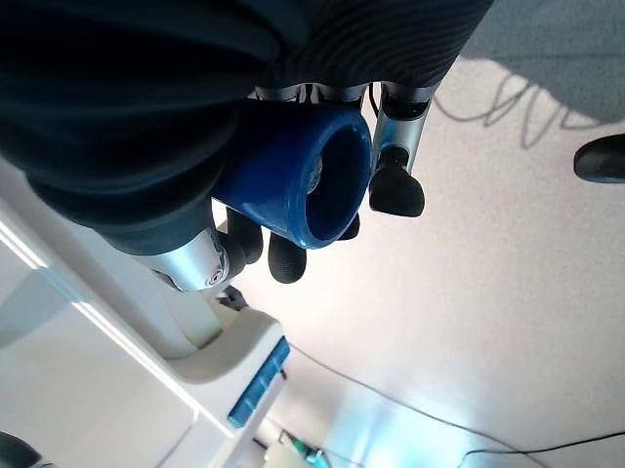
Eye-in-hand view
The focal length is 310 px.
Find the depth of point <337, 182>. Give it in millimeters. 97 millimeters.
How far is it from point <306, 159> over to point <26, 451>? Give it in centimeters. 21.0 centimeters.
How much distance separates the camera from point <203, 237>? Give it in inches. 3.4 inches.
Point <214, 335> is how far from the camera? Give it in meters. 0.317 meters.
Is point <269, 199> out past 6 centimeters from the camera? Yes.
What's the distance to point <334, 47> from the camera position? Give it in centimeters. 7.5 centimeters.
